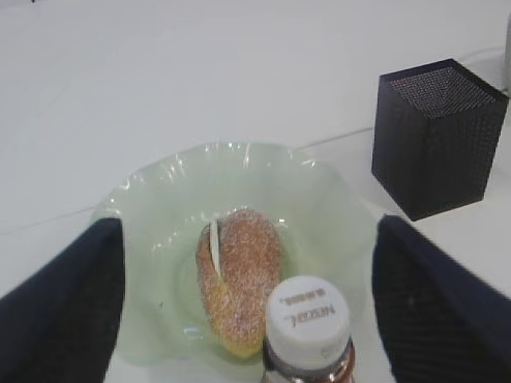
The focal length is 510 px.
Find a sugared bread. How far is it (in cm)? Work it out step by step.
Location: (238, 275)
Edges: (235, 212), (249, 356)
Size in the image = √((249 − 235)² + (356 − 212)²) = 145 px
Actual size ≈ 9.7 cm
Distance = focal length × actual size / size in the image = 510 × 9.7 / 145 = 34.1 cm
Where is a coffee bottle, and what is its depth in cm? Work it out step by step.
Location: (308, 333)
Edges: (266, 329), (350, 329)
Size in the image = 350 − 266 = 84 px
Actual size ≈ 3.1 cm
Distance = focal length × actual size / size in the image = 510 × 3.1 / 84 = 18.8 cm
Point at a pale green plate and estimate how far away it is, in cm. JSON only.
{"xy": [322, 219], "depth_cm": 41.2}
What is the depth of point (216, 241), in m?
0.360
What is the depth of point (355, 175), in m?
0.492
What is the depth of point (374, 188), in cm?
47.4
